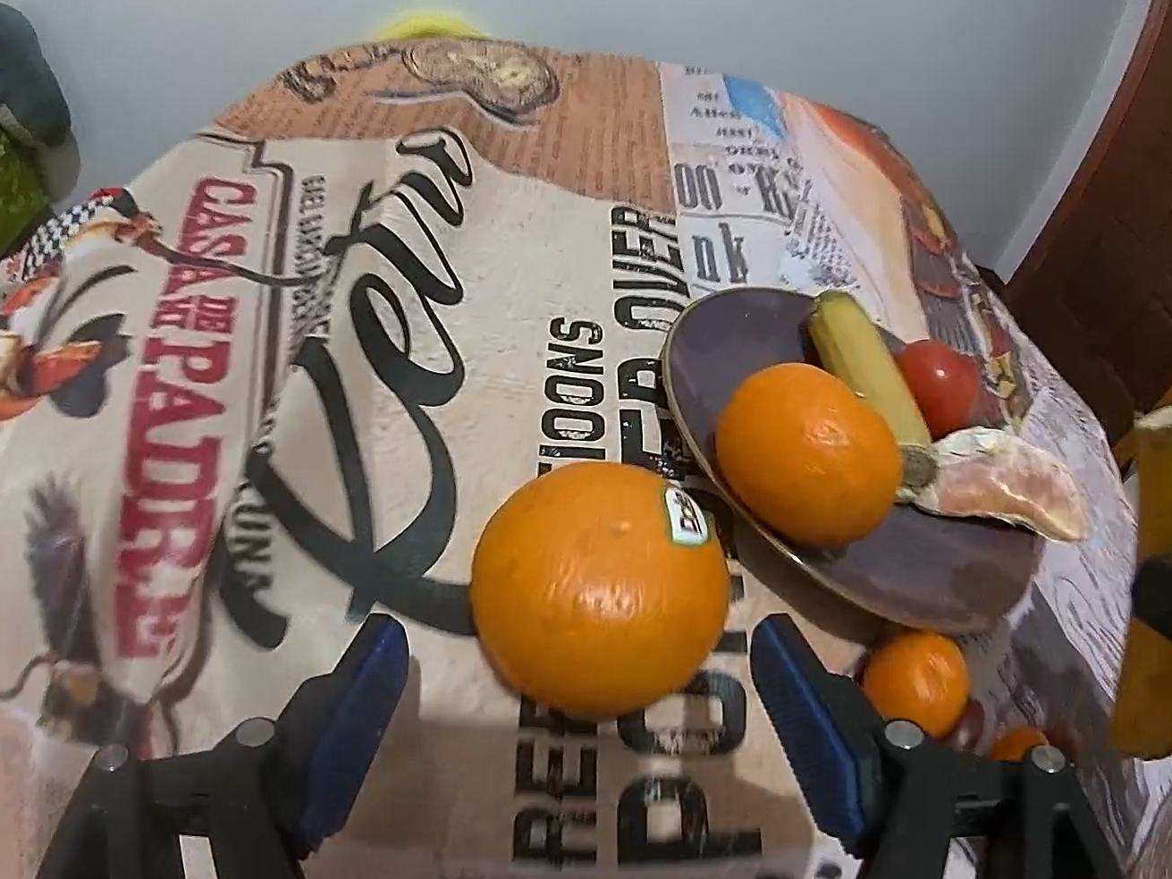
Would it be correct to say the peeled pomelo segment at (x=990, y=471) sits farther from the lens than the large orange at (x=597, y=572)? yes
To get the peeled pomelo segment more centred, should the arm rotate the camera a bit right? yes
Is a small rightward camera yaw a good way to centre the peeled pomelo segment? yes
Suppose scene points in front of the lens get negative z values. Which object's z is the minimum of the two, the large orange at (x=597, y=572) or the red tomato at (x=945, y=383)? the red tomato
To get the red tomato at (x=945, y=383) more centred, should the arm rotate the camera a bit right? yes
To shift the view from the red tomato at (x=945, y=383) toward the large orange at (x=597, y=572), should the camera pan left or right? left
